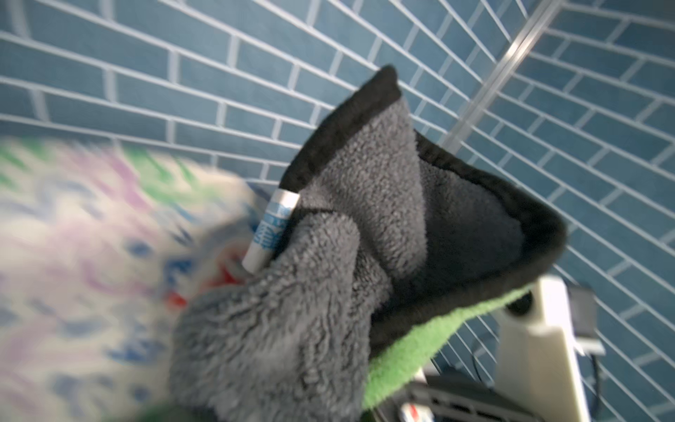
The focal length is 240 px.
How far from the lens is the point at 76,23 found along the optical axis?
22.4 cm

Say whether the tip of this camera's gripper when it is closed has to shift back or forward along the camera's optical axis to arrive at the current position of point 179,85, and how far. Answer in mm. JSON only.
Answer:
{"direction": "forward", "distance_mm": 201}

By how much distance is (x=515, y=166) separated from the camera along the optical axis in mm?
565

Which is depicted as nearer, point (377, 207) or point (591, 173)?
point (377, 207)

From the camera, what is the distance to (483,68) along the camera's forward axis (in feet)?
1.723

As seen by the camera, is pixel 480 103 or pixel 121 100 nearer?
pixel 121 100

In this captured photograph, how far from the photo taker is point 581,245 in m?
0.477

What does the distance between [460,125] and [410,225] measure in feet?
2.188

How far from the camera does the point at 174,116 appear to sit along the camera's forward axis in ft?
1.036

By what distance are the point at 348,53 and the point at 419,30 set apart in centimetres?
13.7

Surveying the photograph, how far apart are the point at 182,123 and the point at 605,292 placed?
2.580 ft

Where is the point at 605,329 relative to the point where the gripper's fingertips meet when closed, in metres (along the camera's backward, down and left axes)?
(-0.360, 0.142, -0.533)

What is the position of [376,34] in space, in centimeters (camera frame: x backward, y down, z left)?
(-37.0, -27.6, -7.1)

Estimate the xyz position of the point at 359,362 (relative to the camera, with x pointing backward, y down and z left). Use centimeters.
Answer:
(-5.4, 3.0, -0.7)

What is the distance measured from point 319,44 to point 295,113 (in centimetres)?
9.8

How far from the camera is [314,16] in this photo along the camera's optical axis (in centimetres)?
31.7

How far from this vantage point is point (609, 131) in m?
0.448

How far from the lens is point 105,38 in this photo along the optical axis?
23.9 centimetres

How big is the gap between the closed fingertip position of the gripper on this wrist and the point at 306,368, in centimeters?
5.1

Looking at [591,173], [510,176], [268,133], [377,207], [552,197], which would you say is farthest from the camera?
[510,176]

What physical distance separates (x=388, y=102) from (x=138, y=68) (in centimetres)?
33.4

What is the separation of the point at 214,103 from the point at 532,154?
2.158 feet

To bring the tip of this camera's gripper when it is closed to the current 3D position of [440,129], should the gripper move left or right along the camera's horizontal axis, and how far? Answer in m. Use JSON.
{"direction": "right", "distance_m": 0.278}

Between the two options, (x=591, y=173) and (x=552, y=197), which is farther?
(x=552, y=197)

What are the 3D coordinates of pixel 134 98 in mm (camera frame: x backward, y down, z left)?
(-283, -139, 237)

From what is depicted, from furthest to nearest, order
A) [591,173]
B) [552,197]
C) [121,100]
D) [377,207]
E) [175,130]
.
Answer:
1. [552,197]
2. [591,173]
3. [175,130]
4. [121,100]
5. [377,207]

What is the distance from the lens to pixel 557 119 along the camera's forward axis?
19.87 inches
